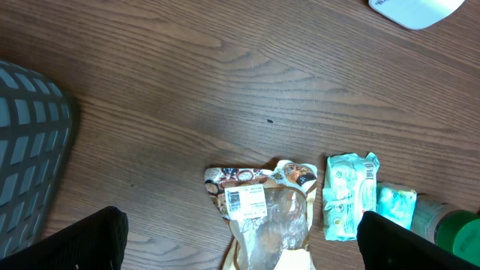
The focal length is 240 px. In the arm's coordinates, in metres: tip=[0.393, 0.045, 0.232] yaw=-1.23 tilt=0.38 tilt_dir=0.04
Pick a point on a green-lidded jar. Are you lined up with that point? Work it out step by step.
Green-lidded jar: at (445, 224)
Spot straight below the gripper: (220, 143)
Error right in the picture ≈ 0.280 m
Error up in the picture ≈ -0.095 m
Picture right, in the arm's axes = (cos(yaw), sin(yaw)) = (cos(-1.23), sin(-1.23)) = (0.334, -0.942)
Picture up, in the arm's axes = (-sin(yaw), cos(yaw)) = (0.942, 0.334)
Move = error right · picture right + error up · picture up = 0.280 · (0.334, -0.942) + (-0.095) · (0.942, 0.334) = (0.004, -0.295) m
New position = tip + move = (0.393, 0.045) + (0.004, -0.295) = (0.397, -0.250) m
Distance to move = √(0.004² + (-0.295)²) = 0.295 m
Lined up (within 0.02 m)? 0.295 ≥ 0.02, so no
